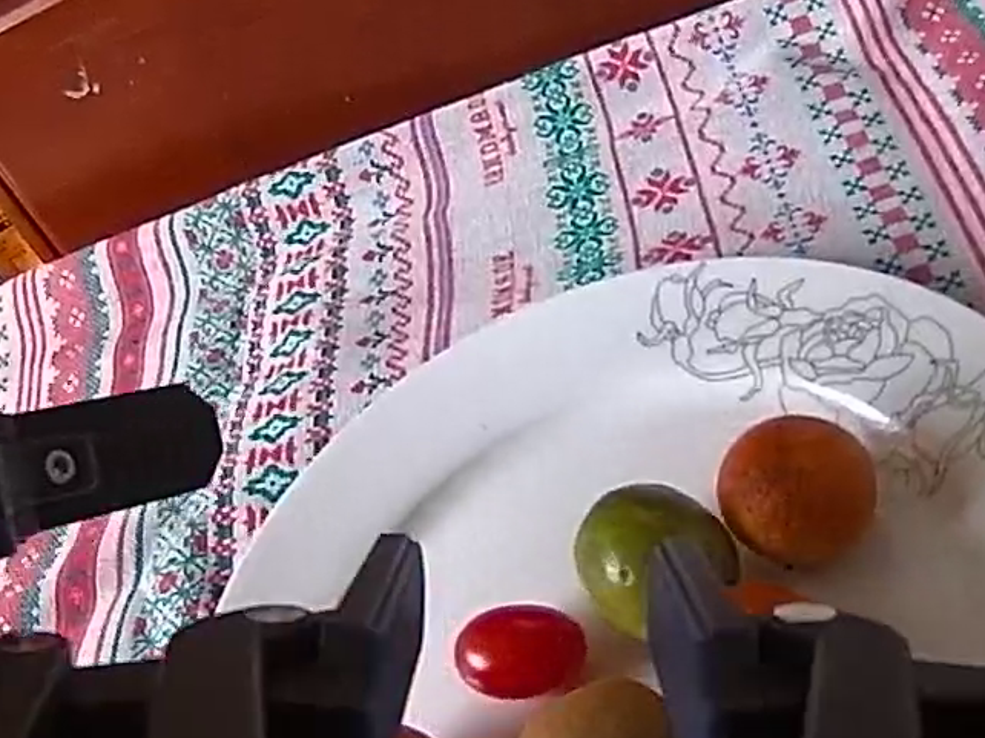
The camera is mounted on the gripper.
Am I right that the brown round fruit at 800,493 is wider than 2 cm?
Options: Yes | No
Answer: Yes
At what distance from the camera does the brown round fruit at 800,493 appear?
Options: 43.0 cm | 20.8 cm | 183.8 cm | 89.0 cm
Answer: 20.8 cm
